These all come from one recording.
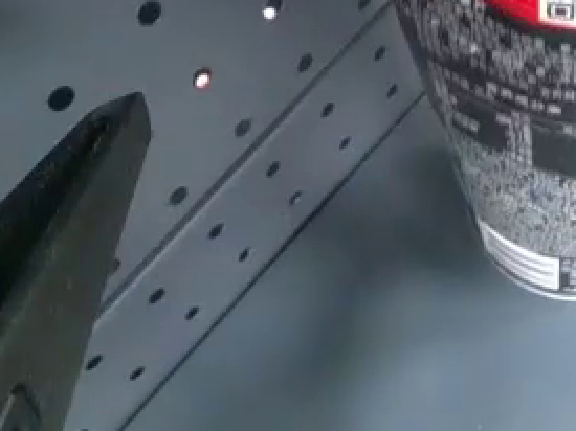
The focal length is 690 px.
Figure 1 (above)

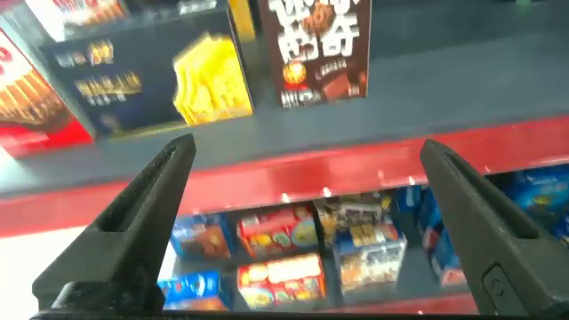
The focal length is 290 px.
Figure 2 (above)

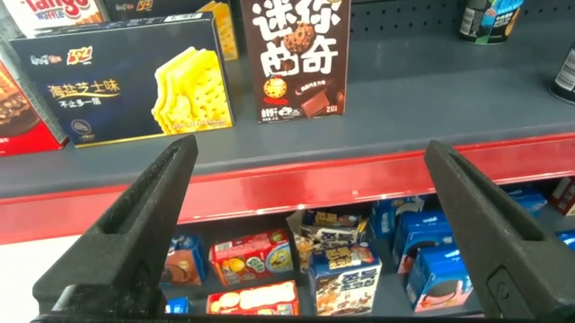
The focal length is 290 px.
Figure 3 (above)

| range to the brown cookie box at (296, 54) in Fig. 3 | 25.7 centimeters |
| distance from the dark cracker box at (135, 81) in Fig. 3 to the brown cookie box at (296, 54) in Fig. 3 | 14.5 centimeters |
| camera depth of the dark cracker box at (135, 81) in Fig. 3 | 25.8 centimeters |
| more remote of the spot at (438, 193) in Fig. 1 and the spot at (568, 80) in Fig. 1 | the spot at (438, 193) in Fig. 1 |
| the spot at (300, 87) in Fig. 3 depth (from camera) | 27.7 centimeters |
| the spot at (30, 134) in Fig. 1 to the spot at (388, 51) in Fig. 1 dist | 11.7 centimeters |
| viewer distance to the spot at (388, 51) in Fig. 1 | 21.8 centimeters |
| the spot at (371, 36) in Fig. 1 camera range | 20.8 centimeters |
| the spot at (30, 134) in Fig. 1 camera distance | 14.8 centimeters |
